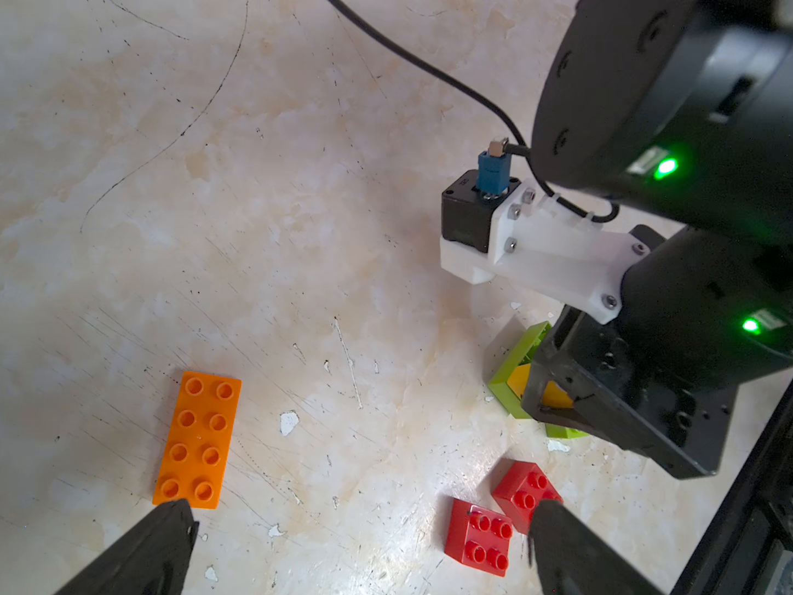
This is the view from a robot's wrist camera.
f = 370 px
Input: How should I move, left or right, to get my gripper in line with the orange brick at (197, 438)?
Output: Looks like left.
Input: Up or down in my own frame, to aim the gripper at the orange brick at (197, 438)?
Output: Move down.
